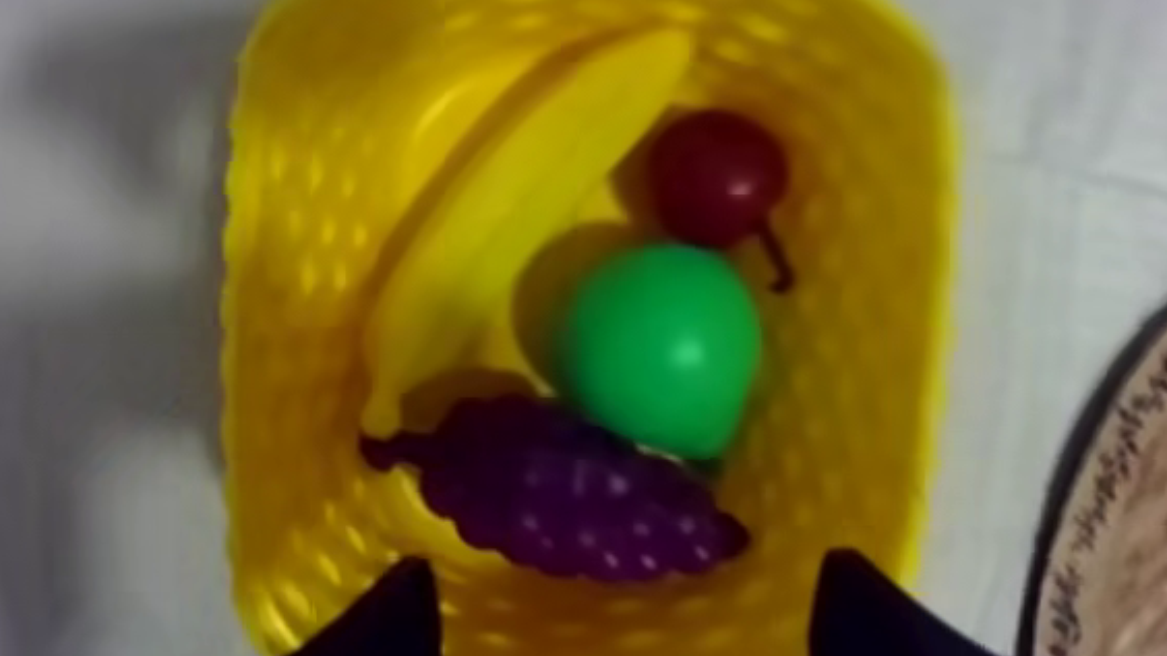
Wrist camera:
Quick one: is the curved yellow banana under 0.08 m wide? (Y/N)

Y

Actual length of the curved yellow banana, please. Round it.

It comes to about 0.14 m.

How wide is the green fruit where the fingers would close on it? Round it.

Best guess: 0.06 m.

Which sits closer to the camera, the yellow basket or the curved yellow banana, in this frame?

It looks like the yellow basket is nearer.

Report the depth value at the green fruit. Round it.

Roughly 0.24 m.

